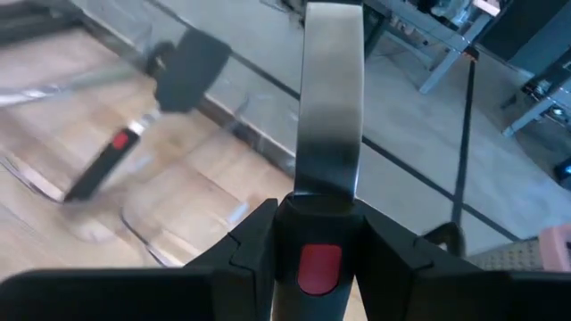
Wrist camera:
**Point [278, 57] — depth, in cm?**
About 237.9 cm.

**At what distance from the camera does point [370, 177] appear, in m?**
1.842 m from the camera.

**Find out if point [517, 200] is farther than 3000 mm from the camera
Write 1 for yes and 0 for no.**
0

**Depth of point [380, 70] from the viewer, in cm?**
That's 280.0 cm.

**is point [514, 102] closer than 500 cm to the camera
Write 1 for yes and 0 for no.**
1

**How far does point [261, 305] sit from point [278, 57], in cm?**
They're about 247.2 cm apart.

